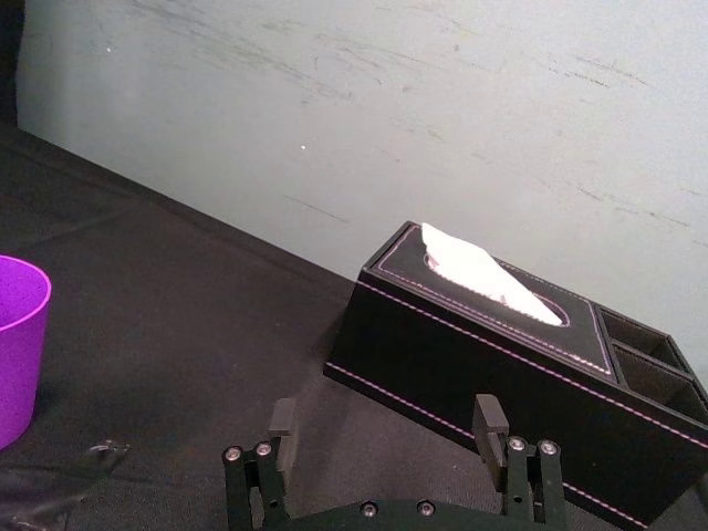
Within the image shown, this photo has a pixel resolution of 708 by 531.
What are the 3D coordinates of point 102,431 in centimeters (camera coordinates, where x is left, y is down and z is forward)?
(13.8, 8.6, 23.3)

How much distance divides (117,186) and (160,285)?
0.19 metres

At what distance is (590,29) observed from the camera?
1.718ft

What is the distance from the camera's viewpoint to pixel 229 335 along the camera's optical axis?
1.081 ft

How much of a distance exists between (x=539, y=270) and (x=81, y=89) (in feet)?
2.85

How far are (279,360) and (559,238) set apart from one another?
0.46 m

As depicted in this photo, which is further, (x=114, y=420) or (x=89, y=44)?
(x=89, y=44)

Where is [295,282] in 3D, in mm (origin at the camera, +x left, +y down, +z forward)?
(61, 10, 425)

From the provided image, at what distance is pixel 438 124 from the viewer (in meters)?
0.62

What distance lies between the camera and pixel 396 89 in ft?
2.04

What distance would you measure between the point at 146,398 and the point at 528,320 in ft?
0.82

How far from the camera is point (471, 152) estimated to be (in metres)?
0.61

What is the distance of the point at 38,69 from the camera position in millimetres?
821

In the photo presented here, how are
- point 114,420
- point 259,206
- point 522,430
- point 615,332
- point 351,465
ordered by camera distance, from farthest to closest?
point 259,206 > point 615,332 > point 522,430 > point 351,465 > point 114,420

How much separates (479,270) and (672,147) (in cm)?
40.7

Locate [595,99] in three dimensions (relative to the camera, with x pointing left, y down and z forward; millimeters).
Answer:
(-300, -220, 546)

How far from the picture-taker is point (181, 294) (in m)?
0.35

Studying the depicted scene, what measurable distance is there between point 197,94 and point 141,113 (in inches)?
5.17

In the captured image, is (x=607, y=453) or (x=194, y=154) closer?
(x=607, y=453)

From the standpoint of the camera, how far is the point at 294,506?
0.23 meters

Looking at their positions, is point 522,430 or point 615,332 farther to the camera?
point 615,332

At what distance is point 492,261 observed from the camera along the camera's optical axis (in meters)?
0.32

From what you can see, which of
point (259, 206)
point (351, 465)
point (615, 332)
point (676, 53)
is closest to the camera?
point (351, 465)
